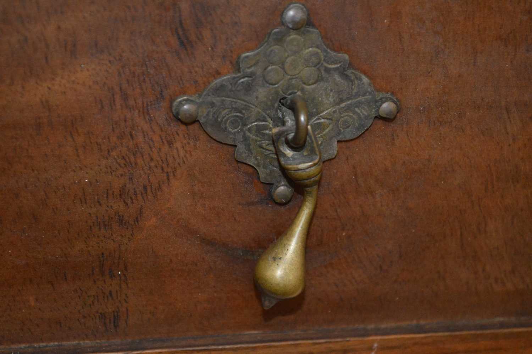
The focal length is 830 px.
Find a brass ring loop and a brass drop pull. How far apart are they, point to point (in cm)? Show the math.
Brass ring loop: at (299, 119), depth ≈ 17.6 cm
Brass drop pull: at (293, 240), depth ≈ 19.2 cm
Gap in the image plane ≈ 2.7 cm
Depth gap = 19.2 - 17.6 = 1.6 cm
Total distance = √(gap in the image plane² + depth gap²) = √(2.7² + 1.6²) = 3.1 cm
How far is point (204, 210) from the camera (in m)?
0.196
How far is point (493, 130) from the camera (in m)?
0.200
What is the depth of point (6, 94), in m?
0.176
